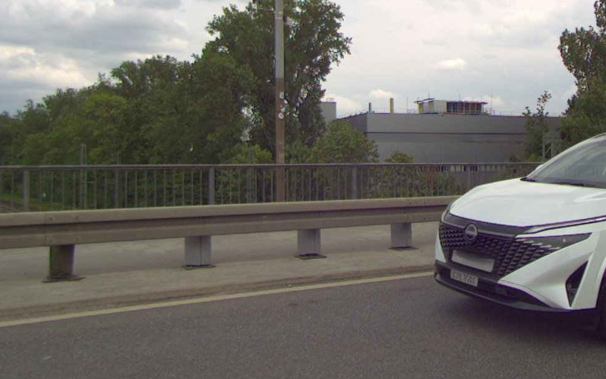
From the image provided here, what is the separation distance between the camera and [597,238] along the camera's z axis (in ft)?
14.4

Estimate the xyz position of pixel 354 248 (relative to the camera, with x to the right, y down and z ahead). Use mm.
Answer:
(644, 684, 7390)

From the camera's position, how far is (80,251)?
751cm

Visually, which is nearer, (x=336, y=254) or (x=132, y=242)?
(x=336, y=254)

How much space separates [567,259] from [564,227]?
24 cm

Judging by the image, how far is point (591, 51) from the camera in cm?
7383

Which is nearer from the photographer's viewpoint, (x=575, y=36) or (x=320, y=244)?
(x=320, y=244)

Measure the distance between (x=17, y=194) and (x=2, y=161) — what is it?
17.6 inches

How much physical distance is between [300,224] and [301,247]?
1.10ft

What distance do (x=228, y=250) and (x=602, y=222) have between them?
429 cm

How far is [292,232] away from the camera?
28.7 ft

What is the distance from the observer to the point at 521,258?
476cm

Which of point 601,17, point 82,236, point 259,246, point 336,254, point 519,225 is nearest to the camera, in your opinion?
point 519,225

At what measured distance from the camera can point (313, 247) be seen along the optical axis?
24.6ft

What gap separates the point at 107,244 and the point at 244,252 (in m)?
1.83

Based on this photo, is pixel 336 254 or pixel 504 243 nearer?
pixel 504 243

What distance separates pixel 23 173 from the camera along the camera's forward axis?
8.65m

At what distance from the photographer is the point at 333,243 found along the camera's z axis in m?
7.83

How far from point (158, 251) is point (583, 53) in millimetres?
78592

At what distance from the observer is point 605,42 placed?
70.1 m

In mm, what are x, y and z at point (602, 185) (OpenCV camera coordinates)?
(2507, -25, 4868)

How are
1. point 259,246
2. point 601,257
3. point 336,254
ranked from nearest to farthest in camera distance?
1. point 601,257
2. point 336,254
3. point 259,246

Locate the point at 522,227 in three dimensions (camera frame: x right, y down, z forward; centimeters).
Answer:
(181, 30, 490)
